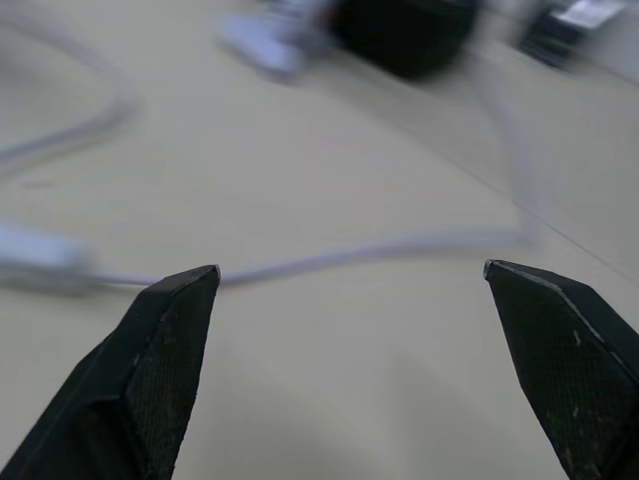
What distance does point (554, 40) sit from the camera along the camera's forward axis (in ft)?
1.399

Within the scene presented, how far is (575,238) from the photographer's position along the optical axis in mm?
250

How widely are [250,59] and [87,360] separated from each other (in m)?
0.308

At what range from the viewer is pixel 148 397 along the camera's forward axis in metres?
0.062

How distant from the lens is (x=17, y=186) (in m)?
0.187

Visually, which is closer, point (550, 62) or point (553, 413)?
point (553, 413)

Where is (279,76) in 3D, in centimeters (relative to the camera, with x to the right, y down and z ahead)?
(-2.8, -12.8, 30.9)

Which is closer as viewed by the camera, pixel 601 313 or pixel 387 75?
pixel 601 313

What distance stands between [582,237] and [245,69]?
0.268 meters

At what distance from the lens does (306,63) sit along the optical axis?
0.332 metres

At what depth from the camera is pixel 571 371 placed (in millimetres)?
68

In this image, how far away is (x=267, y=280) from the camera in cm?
18.2

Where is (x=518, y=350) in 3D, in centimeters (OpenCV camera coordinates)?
(4.5, 2.4, 8.6)

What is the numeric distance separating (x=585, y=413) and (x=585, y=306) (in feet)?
0.058

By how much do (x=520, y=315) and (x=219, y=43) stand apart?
0.320 metres

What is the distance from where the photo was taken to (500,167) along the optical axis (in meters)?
0.283

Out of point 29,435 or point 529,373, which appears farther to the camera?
point 529,373

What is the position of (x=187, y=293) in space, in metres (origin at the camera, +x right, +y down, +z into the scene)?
(-0.026, 0.011, 0.080)

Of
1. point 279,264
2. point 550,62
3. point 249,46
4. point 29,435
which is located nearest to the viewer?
point 29,435

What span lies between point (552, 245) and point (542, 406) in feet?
0.673

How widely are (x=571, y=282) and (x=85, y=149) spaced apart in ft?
0.754

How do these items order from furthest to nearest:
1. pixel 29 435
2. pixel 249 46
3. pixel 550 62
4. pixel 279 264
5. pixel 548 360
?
pixel 550 62 → pixel 249 46 → pixel 279 264 → pixel 548 360 → pixel 29 435

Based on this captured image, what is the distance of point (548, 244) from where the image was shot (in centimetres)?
24.9
